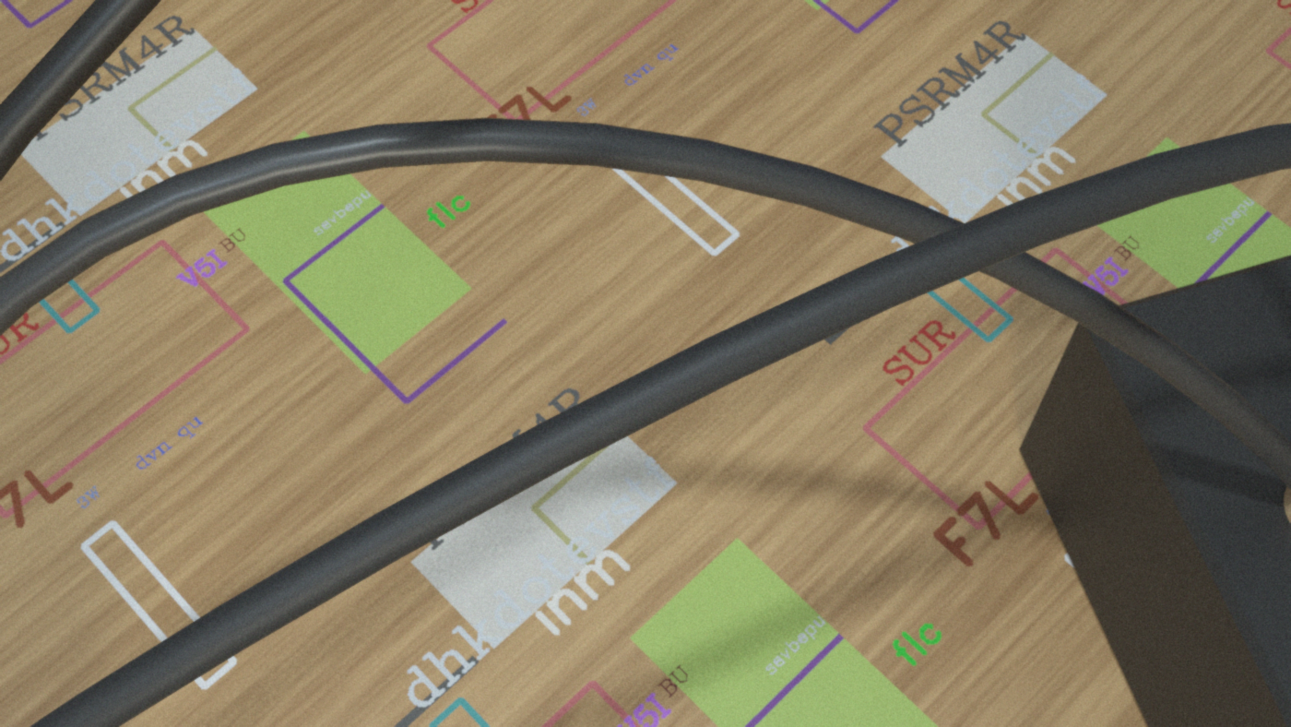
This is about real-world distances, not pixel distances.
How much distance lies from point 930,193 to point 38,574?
265 mm

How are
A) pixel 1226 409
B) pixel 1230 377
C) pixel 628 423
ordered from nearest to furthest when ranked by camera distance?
pixel 628 423, pixel 1226 409, pixel 1230 377

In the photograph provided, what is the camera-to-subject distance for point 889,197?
255 millimetres

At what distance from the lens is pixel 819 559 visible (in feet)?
1.38

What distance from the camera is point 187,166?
0.48 m

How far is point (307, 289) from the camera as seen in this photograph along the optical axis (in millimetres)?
459

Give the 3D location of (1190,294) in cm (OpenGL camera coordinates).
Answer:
(12.3, 1.5, -36.8)

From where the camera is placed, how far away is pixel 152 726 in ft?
1.32

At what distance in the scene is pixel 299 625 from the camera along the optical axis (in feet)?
1.36

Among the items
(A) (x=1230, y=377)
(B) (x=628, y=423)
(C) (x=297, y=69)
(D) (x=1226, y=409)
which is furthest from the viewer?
(C) (x=297, y=69)

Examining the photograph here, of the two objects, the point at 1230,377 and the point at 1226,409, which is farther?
the point at 1230,377

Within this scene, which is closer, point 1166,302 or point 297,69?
point 1166,302

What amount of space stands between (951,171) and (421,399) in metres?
0.17

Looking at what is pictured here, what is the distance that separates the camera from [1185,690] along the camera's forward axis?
1.211ft

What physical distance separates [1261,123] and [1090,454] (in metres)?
0.15

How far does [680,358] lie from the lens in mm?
206

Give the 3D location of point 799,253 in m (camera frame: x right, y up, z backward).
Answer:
(0.044, 0.031, -0.463)

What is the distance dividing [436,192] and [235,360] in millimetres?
76

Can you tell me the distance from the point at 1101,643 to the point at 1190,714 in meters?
0.04

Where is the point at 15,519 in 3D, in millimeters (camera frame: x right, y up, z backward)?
(-165, -41, -428)

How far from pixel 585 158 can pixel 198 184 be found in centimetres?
5.6

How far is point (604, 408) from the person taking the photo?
0.670 ft
